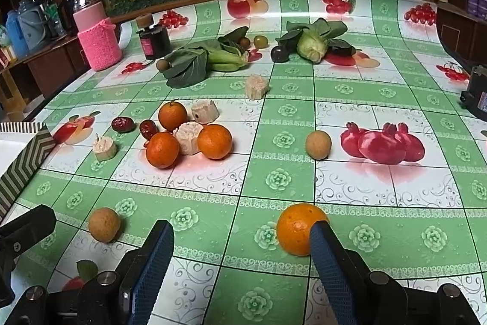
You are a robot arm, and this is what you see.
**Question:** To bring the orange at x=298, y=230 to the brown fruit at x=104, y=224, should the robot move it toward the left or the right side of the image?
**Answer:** Left

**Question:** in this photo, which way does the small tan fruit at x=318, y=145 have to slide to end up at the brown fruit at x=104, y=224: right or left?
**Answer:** Left

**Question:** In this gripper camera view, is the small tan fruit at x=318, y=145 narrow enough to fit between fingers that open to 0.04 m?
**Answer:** Yes

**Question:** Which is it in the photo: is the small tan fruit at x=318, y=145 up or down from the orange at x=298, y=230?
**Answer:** Up

